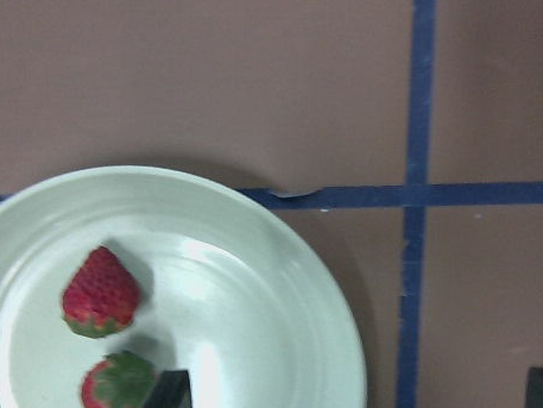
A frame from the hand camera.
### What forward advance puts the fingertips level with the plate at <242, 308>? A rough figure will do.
90 mm

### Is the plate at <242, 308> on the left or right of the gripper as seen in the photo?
Left

